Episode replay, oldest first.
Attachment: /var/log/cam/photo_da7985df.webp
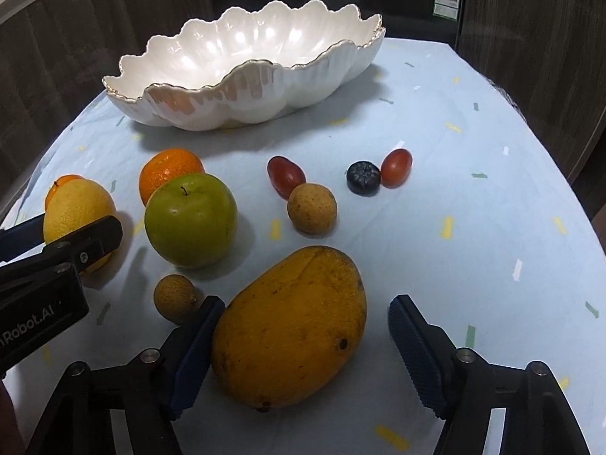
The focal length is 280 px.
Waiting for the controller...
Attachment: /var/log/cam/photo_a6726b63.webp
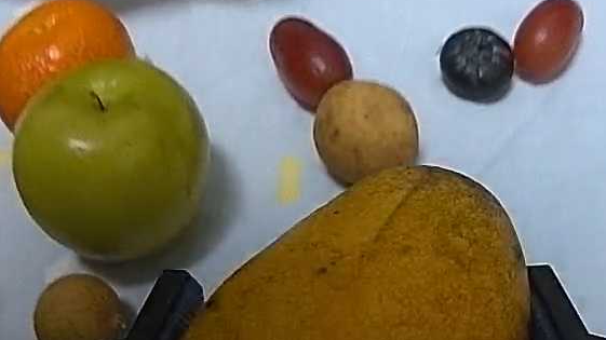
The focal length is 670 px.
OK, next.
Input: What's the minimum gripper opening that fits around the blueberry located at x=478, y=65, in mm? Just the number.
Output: 21
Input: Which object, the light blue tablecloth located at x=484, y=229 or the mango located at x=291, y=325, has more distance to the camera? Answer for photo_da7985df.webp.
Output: light blue tablecloth
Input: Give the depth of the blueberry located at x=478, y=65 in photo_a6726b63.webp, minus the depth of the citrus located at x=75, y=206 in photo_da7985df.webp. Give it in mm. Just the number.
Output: 63
